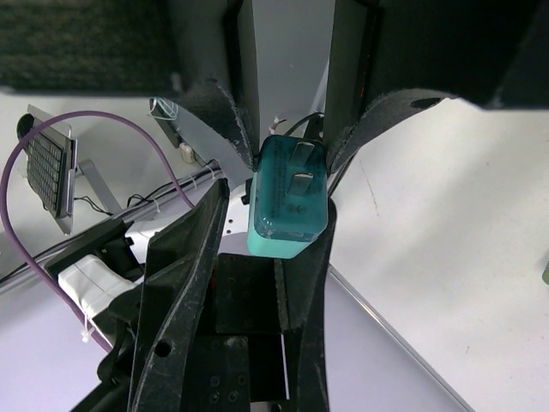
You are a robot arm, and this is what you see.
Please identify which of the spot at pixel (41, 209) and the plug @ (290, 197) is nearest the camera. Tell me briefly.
That would be the plug @ (290, 197).
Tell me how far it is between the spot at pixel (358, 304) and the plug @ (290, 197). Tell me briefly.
Roughly 28 in.
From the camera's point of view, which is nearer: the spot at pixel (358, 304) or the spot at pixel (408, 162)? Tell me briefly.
The spot at pixel (408, 162) sits closer.
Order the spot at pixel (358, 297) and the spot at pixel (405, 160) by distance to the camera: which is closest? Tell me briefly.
Looks like the spot at pixel (405, 160).
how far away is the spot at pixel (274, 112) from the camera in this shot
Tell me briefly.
Looks like 3 in.
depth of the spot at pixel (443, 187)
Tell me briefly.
Close to 17 in.
